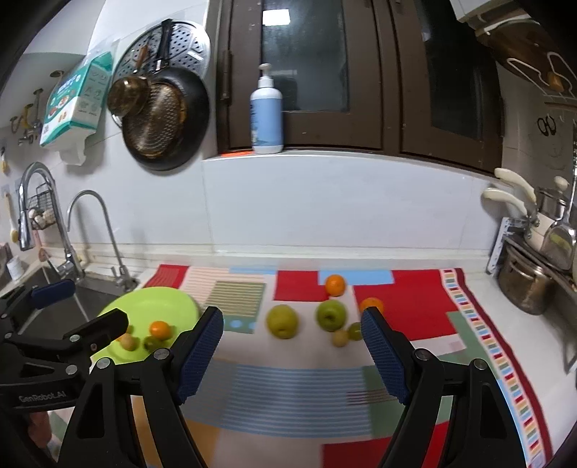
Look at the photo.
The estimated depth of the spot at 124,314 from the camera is 0.109 m.
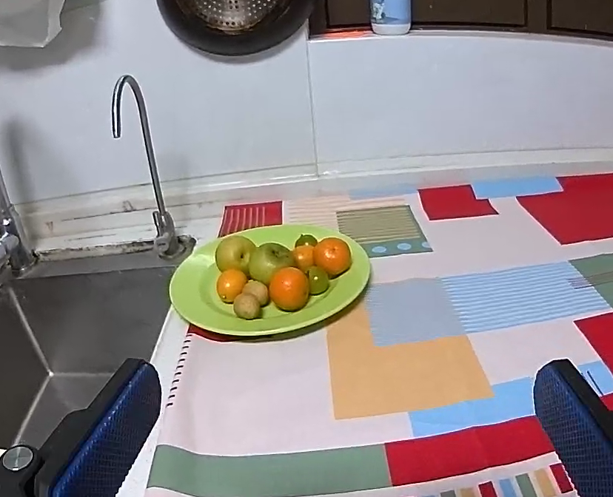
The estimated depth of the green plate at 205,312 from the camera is 0.450 m.
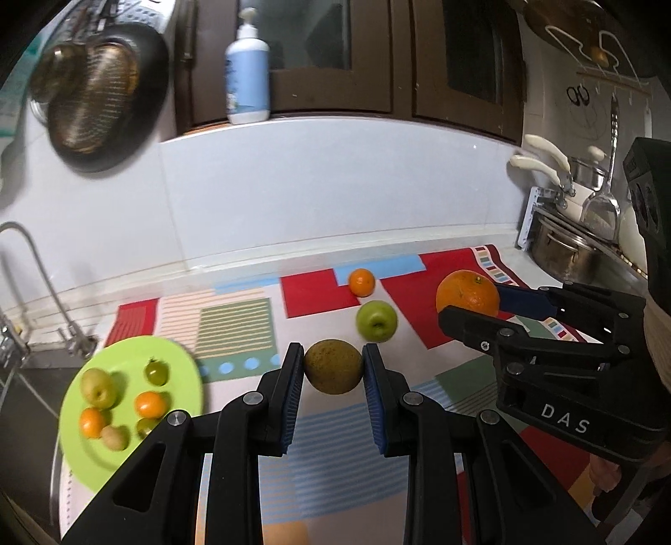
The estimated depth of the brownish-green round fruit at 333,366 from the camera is 0.104 m.
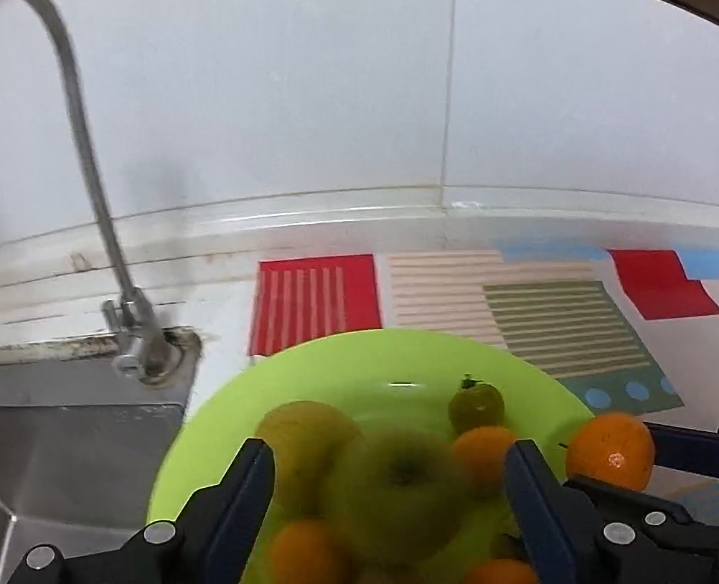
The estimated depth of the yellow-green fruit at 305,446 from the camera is 0.162 m.
